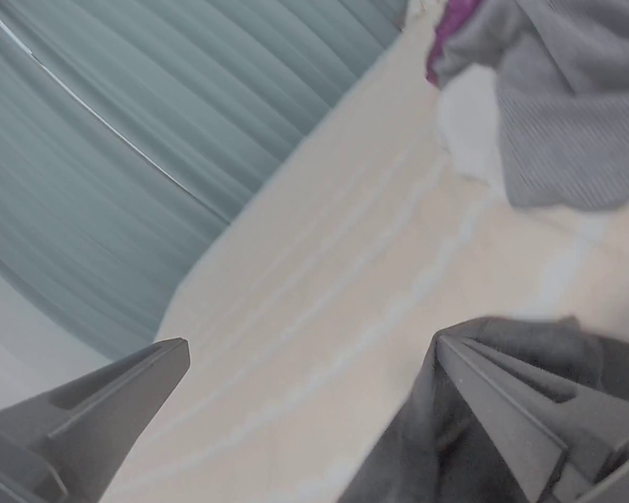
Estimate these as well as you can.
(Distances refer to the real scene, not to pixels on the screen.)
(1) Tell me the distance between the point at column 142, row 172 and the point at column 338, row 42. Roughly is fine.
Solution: 117 cm
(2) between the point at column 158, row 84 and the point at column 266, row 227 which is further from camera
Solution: the point at column 158, row 84
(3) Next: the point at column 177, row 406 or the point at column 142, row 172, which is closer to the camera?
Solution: the point at column 177, row 406
